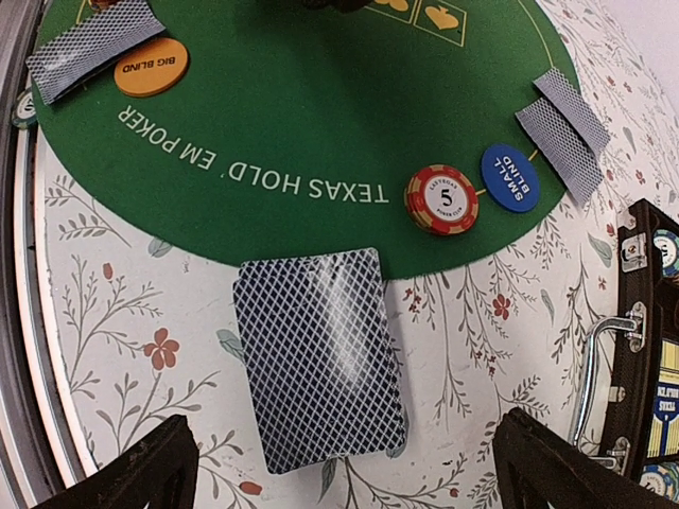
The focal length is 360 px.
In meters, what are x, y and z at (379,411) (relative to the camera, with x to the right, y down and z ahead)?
(0.017, 0.071, 0.150)

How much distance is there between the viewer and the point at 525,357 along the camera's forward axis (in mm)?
191

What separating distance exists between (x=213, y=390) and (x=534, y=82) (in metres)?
0.31

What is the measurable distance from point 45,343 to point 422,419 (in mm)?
218

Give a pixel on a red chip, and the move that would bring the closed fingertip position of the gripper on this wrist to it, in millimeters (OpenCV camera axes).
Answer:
[442,197], offset (53, -81, 93)

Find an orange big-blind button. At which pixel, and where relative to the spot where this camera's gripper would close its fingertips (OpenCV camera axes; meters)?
[152, 66], offset (-0.117, -0.167, 0.088)

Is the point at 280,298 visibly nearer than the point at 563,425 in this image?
Yes

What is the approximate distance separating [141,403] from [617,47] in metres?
0.62

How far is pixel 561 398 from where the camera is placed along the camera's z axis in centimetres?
19.0

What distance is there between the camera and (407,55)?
227 mm

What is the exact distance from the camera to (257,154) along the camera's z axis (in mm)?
185

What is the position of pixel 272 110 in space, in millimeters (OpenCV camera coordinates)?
(-39, -81, 194)

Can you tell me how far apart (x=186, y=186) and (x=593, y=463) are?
7.71 inches

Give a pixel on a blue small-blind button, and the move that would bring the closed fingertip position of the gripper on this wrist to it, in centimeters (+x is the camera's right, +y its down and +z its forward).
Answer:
(509, 176), offset (10.7, -10.1, 11.9)

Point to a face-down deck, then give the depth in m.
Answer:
[319,355], 0.152 m

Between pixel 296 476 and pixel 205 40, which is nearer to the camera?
pixel 296 476

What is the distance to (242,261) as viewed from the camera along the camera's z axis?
17.0 cm

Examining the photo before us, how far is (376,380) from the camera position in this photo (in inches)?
6.06

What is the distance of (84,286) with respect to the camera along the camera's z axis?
15.1 cm

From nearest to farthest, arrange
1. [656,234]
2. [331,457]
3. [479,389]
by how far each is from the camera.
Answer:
1. [331,457]
2. [479,389]
3. [656,234]

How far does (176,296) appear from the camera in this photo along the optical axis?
161 mm
